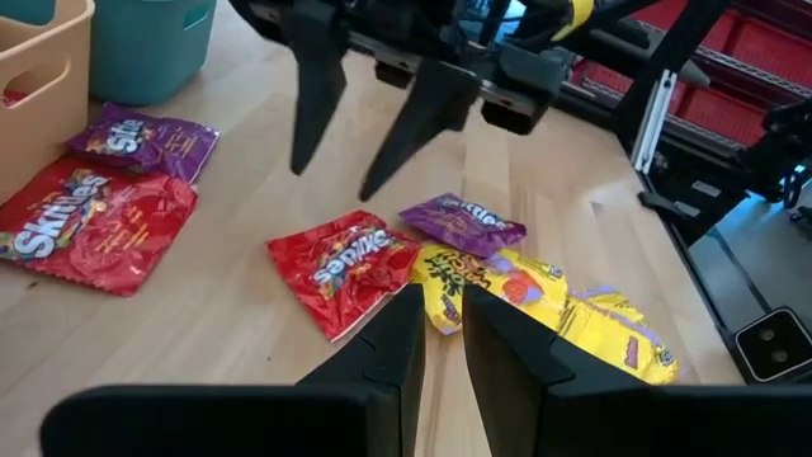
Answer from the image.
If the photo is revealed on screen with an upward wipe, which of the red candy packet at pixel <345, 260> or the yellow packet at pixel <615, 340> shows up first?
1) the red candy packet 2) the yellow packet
2) the yellow packet

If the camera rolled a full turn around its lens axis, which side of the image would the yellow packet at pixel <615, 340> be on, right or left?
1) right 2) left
1) right

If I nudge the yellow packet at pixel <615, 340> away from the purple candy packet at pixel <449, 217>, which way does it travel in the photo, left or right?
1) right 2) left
1) right

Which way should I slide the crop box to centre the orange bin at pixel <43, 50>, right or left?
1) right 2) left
2) left

